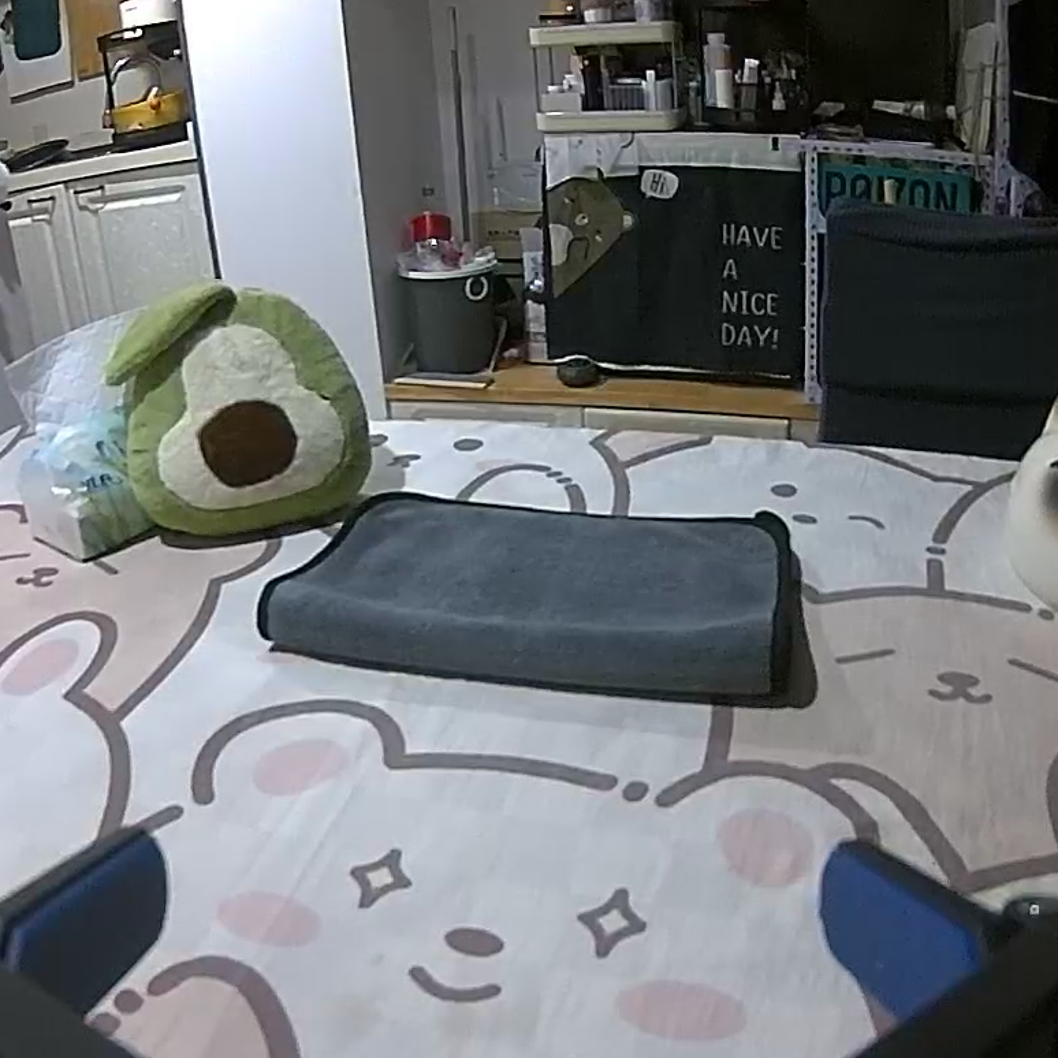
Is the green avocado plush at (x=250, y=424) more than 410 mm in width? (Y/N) N.
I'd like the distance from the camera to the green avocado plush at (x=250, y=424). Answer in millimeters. 692 mm.
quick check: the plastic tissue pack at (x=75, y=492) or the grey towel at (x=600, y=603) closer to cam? The grey towel.
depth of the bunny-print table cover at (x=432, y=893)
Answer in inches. 17 in.
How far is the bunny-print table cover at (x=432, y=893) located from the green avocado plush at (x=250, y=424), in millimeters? 396 mm.
